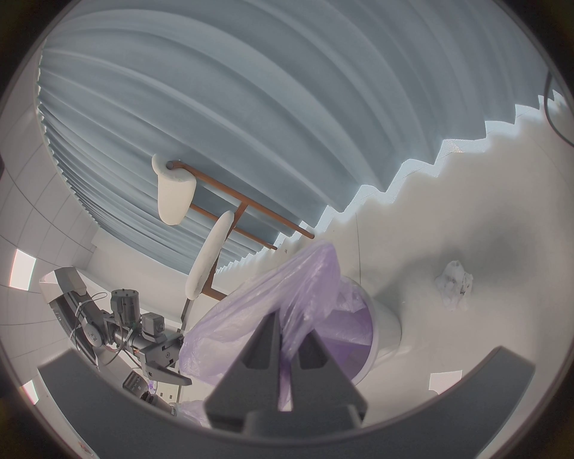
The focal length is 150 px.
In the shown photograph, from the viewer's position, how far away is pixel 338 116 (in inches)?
15.23

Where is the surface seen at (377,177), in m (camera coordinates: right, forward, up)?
(0.336, 0.505, 0.195)

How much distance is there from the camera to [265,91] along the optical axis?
368 millimetres

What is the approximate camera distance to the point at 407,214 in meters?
0.41

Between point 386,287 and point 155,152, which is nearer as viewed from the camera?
point 386,287

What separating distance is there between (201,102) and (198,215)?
0.72m

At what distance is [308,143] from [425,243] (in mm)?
477

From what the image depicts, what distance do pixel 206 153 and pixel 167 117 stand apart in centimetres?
22.3

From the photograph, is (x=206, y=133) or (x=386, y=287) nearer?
(x=386, y=287)

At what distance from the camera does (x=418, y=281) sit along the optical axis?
31.0 centimetres

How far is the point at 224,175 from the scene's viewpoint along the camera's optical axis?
0.61 meters

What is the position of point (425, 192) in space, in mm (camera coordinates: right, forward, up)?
(447, 384, 120)

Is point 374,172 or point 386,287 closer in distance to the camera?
point 386,287

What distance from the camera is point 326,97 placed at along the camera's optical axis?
34.8cm

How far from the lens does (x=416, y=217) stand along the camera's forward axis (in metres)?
0.38

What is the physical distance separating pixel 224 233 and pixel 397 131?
671 mm

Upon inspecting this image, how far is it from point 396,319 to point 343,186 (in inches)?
19.94

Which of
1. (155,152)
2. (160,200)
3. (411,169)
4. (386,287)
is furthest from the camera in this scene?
(160,200)

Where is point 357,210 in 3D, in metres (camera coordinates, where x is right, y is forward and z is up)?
(0.286, 0.588, 0.080)

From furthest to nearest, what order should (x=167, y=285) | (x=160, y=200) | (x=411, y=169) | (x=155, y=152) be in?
(x=167, y=285) → (x=160, y=200) → (x=155, y=152) → (x=411, y=169)

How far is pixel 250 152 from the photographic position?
56.6 cm

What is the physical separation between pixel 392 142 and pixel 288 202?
1.599ft

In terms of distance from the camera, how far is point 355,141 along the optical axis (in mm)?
437
